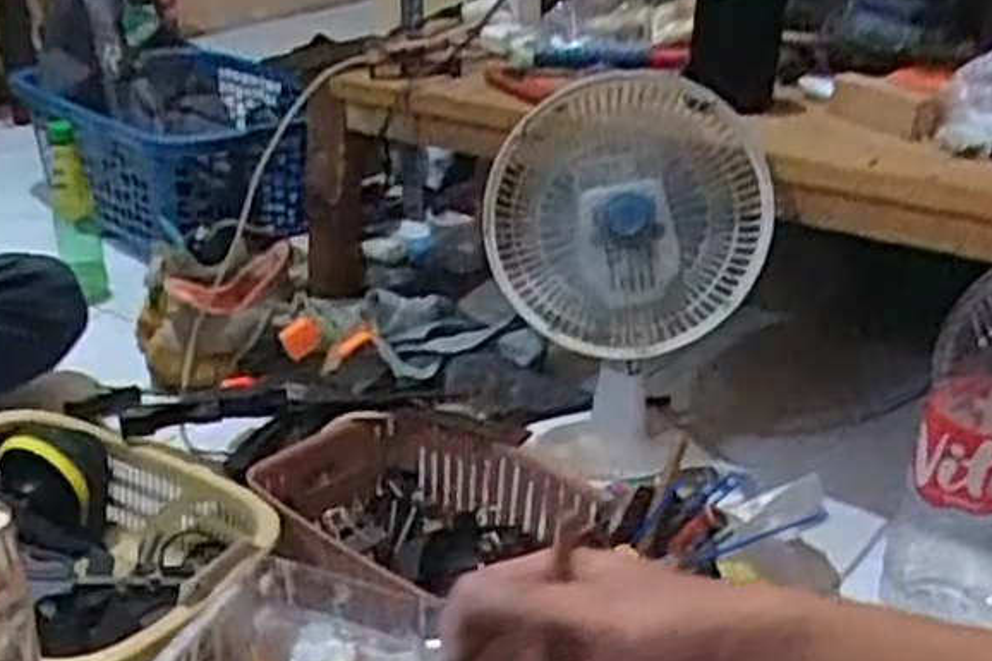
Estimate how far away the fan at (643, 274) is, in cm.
99.9
